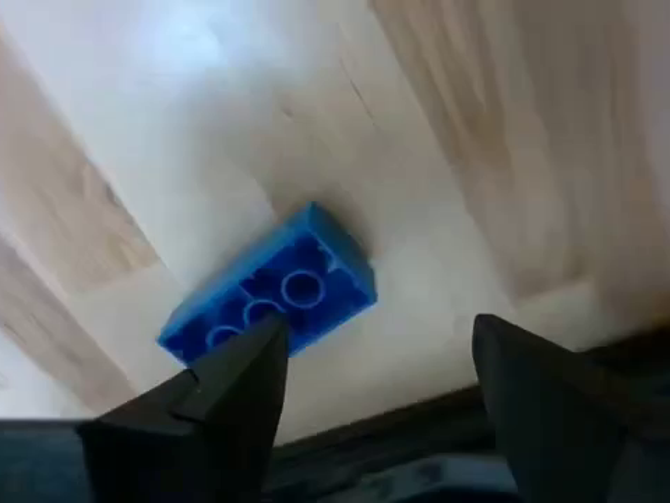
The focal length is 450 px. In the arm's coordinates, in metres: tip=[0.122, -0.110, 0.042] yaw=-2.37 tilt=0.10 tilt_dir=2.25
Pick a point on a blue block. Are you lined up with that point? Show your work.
Blue block: at (303, 274)
Spot straight below the gripper: (375, 252)
Offset right in the picture ≈ -0.023 m
Offset up in the picture ≈ 0.001 m
Picture right, in the arm's axes = (cos(yaw), sin(yaw)) = (cos(-2.37), sin(-2.37)) = (-0.717, -0.697)
Picture up, in the arm's axes = (-sin(yaw), cos(yaw)) = (0.697, -0.717)
Move = offset right × picture right + offset up × picture up = -0.023 × (-0.717, -0.697) + 0.001 × (0.697, -0.717) = (0.017, 0.015) m
Goal = tip + move = (0.122, -0.110) + (0.017, 0.015) = (0.139, -0.095) m
Length of the move = √(0.017² + 0.015²) = 0.023 m
Lined up (within 0.02 m)? 0.023 ≥ 0.02, so no
